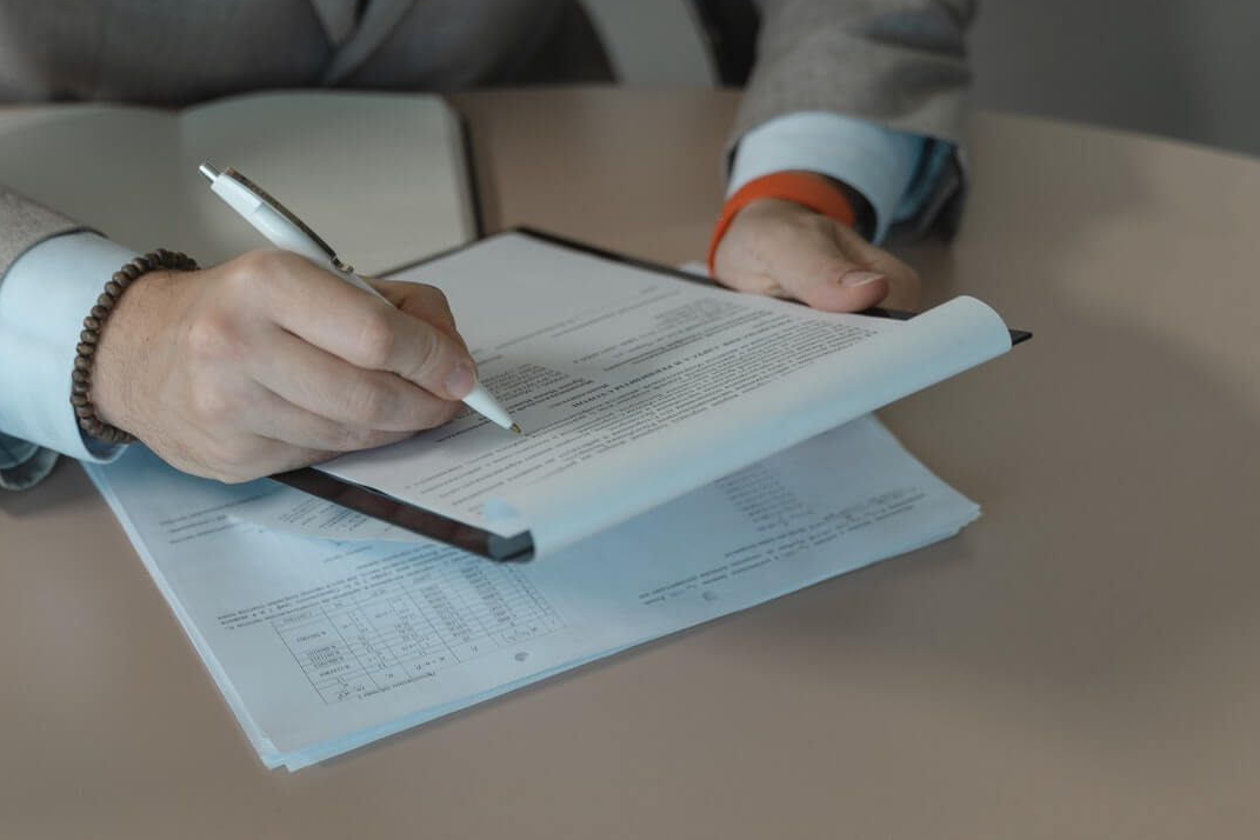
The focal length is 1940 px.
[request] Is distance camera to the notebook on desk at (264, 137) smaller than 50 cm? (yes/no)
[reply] No.
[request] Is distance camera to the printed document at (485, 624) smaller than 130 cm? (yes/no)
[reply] Yes.
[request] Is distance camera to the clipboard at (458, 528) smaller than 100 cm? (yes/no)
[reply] Yes.
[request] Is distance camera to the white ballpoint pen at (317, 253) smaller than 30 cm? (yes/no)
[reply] No.
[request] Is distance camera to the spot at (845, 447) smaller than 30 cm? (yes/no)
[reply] No.
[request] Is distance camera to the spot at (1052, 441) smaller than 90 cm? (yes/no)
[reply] Yes.
